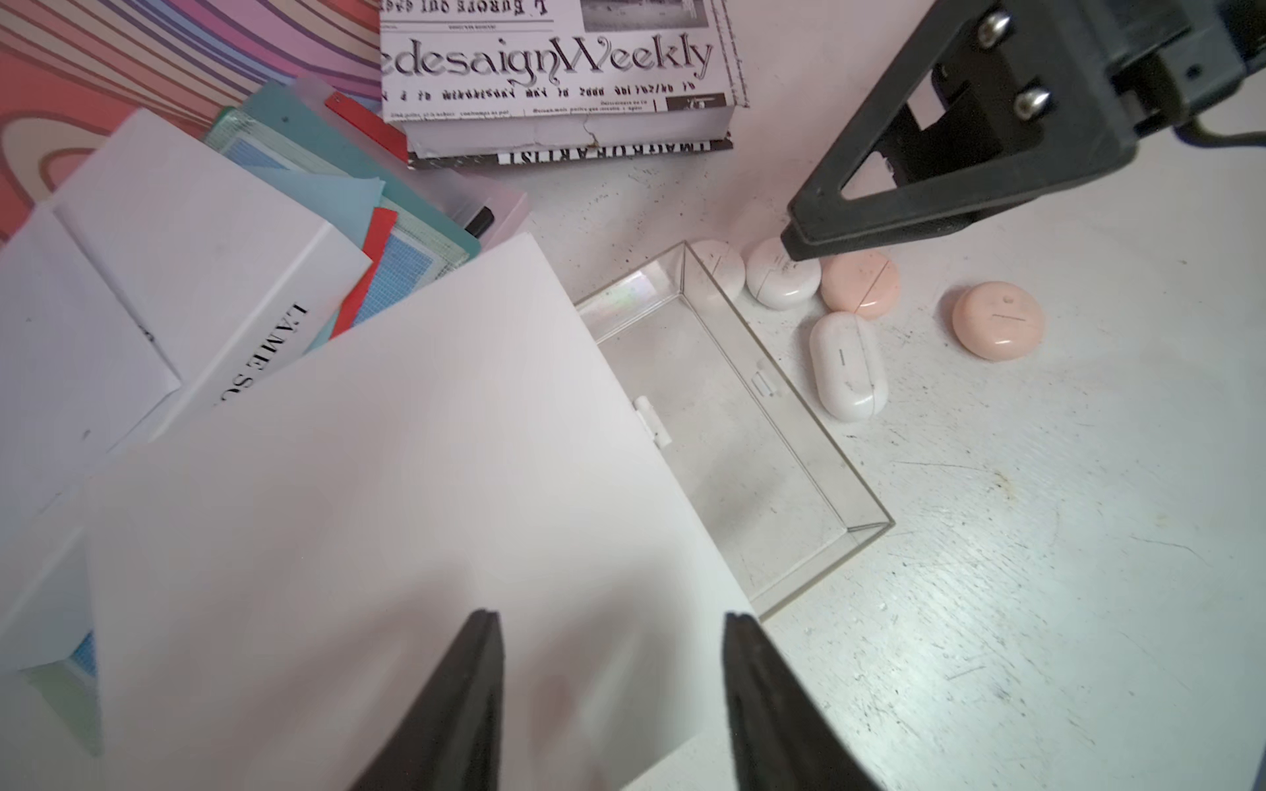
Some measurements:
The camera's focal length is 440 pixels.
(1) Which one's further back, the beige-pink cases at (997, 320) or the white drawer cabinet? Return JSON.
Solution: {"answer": "beige-pink cases"}
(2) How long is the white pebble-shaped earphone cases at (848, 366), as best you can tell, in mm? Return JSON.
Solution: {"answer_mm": 66}
